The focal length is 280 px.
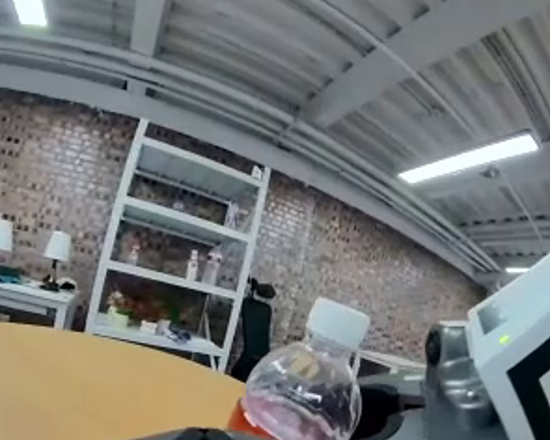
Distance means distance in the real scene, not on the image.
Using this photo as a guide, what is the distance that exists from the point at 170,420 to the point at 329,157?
2.78 meters

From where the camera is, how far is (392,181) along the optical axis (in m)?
3.12

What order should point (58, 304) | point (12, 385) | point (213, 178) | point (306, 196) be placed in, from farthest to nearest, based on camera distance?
point (306, 196), point (213, 178), point (58, 304), point (12, 385)

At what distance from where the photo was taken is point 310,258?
3028mm

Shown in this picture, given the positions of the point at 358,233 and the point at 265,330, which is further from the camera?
the point at 358,233

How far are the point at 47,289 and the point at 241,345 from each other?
171.6 cm

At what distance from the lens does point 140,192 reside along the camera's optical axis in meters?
2.24

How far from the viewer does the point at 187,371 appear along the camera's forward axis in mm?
665

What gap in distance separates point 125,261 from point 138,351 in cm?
156.3

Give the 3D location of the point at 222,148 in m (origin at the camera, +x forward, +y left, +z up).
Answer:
(2.712, 0.477, 0.697)

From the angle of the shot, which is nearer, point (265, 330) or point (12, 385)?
point (12, 385)

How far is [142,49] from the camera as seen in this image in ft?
6.24

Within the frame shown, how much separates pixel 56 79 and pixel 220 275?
93.04 inches

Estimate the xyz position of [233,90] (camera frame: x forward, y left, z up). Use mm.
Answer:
(2241, 288, 1044)

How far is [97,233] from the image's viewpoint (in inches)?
78.43

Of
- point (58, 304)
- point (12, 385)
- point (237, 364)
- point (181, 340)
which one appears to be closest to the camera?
point (12, 385)

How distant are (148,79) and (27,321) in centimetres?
221.2

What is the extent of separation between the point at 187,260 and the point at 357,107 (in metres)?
1.89

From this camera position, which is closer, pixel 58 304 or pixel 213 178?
pixel 58 304

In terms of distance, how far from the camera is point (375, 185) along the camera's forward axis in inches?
126.04

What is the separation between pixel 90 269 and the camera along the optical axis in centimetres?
190.1

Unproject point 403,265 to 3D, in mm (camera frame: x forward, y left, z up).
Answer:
(3842, -1772, -561)

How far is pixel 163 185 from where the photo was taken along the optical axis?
2.35m
